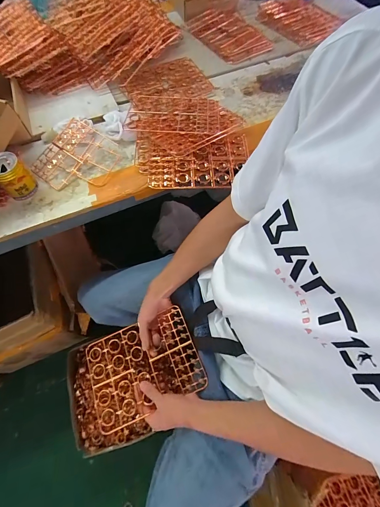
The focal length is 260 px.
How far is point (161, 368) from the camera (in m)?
0.535
